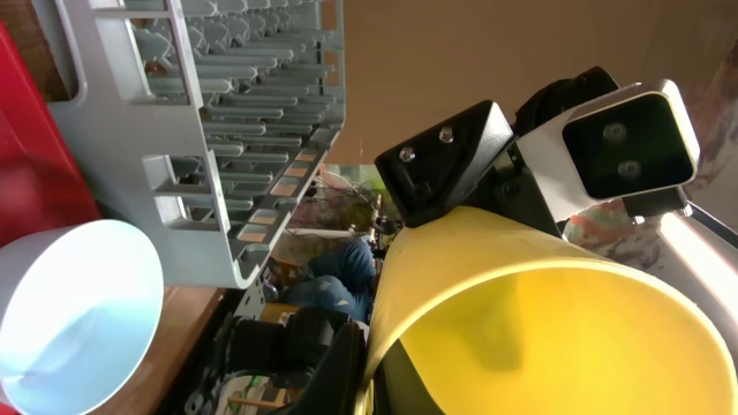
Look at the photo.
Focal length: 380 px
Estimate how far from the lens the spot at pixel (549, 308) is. ~126 millimeters
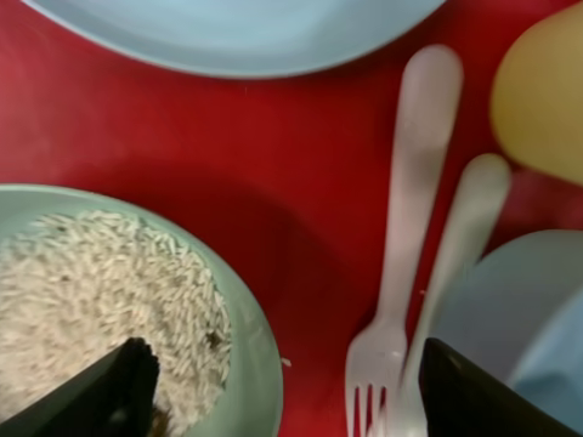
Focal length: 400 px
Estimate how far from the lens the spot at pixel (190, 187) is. ~134 millimeters
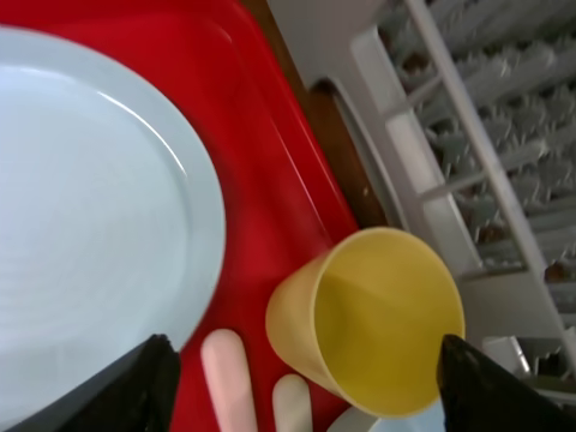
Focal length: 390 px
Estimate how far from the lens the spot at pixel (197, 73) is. ~241 millimeters
